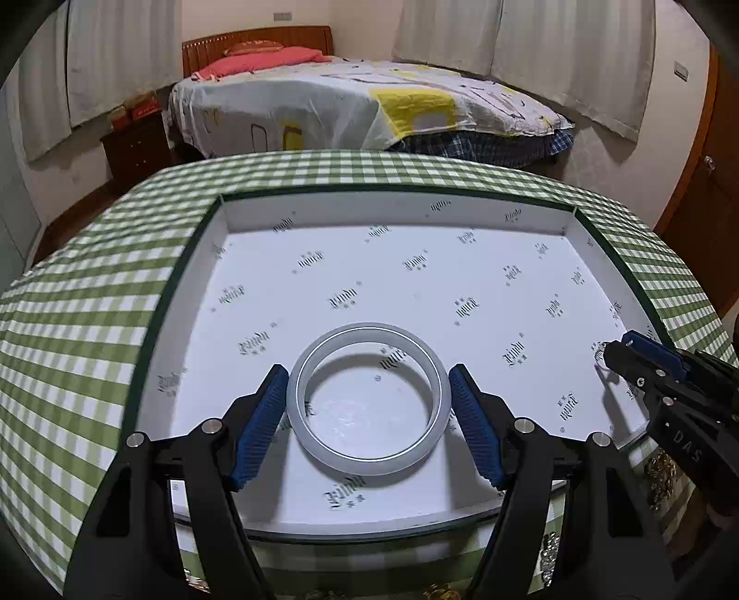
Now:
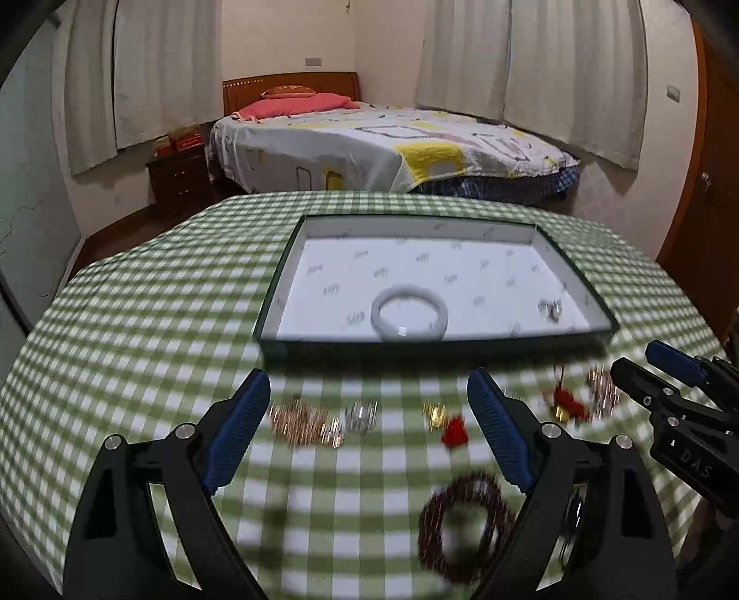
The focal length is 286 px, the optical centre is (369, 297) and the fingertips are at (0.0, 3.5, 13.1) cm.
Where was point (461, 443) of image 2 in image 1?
out of view
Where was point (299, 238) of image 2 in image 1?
[211, 235]
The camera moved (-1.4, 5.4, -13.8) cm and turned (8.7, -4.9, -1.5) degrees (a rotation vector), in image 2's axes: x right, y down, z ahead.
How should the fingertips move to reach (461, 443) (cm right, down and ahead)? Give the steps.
In image 1: out of view, so can't triangulate
Depth: about 16.5 cm
Right of the camera: about 6.1 cm
Down from the camera: about 9.7 cm
From the fingertips = (right, down, depth) - fingertips = (6.1, 9.7, 16.5) - (0.0, 3.5, 13.1) = (6.1, 6.2, 3.4) cm
If I closed now, would that point be between the fingertips? no
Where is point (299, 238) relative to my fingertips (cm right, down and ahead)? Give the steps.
In image 1: (211, 235)
Lens distortion: too large to triangulate
Depth: about 32.9 cm
Right of the camera: about -8.4 cm
Down from the camera: about -7.1 cm
From the fingertips = (right, down, depth) - fingertips = (-8.4, -7.1, 32.9) - (0.0, 3.5, 13.1) = (-8.4, -10.6, 19.8) cm
If I closed now, would that point be between the fingertips? no
